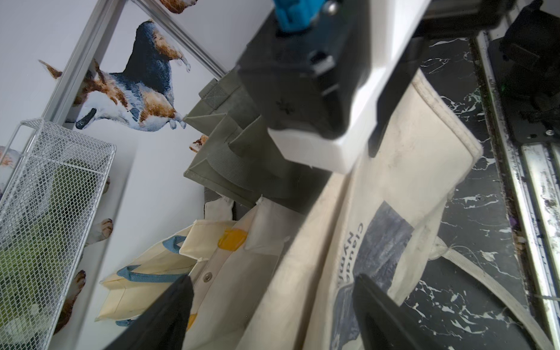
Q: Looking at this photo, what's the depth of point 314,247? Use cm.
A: Close to 13 cm.
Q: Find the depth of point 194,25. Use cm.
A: Point 194,25 sits about 64 cm away.
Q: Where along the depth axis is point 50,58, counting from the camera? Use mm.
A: Roughly 411 mm from the viewpoint.
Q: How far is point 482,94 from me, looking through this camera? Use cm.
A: Point 482,94 sits about 38 cm away.
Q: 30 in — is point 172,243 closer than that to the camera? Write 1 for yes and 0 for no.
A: 1
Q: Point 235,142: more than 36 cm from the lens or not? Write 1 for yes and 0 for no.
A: 0
